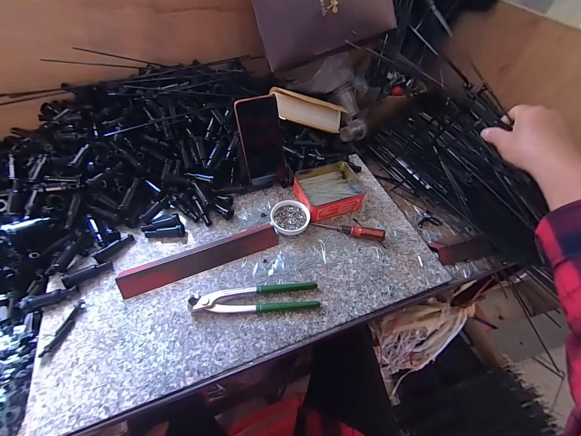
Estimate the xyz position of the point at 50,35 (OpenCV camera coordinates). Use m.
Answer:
(-0.433, -0.330, 0.469)

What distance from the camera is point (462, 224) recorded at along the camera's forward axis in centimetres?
56.4

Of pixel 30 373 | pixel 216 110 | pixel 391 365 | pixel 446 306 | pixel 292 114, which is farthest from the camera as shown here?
pixel 391 365

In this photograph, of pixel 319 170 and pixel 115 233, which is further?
pixel 319 170

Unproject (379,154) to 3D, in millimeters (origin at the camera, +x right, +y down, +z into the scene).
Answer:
(226, -161, 658)

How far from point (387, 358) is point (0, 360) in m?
0.95

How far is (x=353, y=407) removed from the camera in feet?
1.57

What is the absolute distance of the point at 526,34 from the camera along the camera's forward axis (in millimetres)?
536

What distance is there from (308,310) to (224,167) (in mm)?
335

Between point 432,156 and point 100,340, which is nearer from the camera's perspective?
point 100,340

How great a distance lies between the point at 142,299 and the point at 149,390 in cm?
13.1

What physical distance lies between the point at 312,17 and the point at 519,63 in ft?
1.50

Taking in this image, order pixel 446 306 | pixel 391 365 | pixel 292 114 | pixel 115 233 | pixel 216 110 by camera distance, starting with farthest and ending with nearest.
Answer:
1. pixel 391 365
2. pixel 446 306
3. pixel 292 114
4. pixel 216 110
5. pixel 115 233

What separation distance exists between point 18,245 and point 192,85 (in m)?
0.42

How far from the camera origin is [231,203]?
1.714 feet

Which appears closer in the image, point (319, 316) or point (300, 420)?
point (319, 316)

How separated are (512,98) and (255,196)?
2.029 feet

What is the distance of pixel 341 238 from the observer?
0.50 meters

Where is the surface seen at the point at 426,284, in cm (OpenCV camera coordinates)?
(23.6, 11.6, 45.0)

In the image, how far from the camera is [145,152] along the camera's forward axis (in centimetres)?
52.3

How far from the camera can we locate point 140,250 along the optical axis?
1.520ft

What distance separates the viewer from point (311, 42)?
53.8 cm

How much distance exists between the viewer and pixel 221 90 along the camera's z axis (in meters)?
0.54
